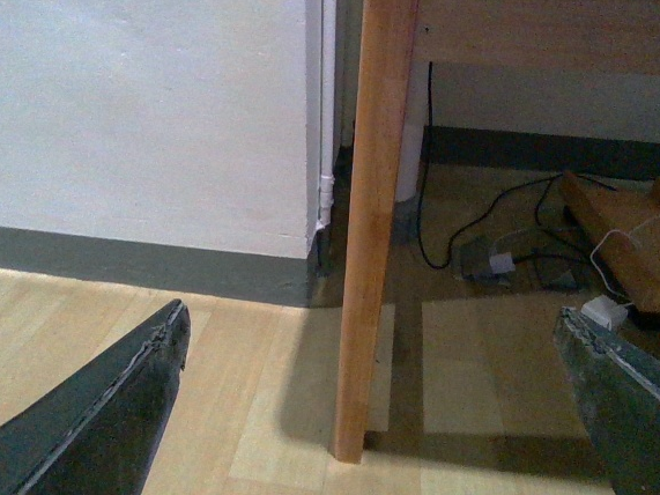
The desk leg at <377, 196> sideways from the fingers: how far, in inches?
Roughly 1.2in right.
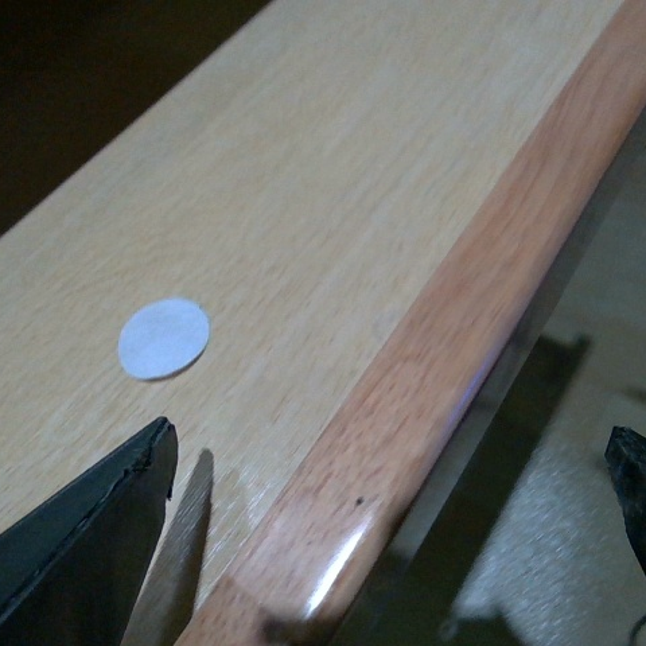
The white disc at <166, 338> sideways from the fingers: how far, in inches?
Roughly 2.2in left.
